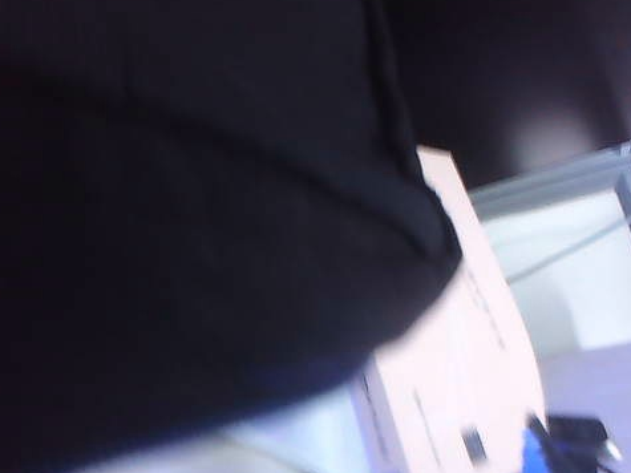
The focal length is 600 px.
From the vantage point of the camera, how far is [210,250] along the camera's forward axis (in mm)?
107

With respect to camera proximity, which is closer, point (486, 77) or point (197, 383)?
point (197, 383)

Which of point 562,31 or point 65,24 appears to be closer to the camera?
point 65,24

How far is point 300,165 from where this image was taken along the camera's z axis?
0.447 ft

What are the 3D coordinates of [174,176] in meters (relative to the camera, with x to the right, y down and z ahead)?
(-0.025, -0.011, 0.109)

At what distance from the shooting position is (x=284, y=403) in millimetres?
112

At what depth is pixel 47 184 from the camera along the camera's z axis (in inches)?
3.68

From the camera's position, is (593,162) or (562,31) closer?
(562,31)

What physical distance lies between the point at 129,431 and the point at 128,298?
1.9cm

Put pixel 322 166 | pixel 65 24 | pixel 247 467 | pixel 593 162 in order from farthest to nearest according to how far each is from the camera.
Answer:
pixel 593 162, pixel 247 467, pixel 322 166, pixel 65 24

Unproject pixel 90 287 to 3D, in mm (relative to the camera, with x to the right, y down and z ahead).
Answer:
(-33, 7, 91)

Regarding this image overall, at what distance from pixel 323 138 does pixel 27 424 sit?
9.8 cm

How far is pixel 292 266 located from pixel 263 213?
0.012 metres

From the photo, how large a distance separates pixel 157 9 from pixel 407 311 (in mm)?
92

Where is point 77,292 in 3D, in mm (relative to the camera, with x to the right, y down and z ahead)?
(-34, 8, 90)

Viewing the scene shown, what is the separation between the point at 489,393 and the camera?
1.051ft

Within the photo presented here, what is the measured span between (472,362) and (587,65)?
407mm

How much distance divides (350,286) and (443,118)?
0.552 meters

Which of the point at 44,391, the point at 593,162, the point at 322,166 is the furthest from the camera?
the point at 593,162

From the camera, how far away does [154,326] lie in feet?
0.309

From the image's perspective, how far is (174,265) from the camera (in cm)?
10.1

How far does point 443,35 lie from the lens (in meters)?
0.552

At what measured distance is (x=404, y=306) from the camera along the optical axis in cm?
15.2
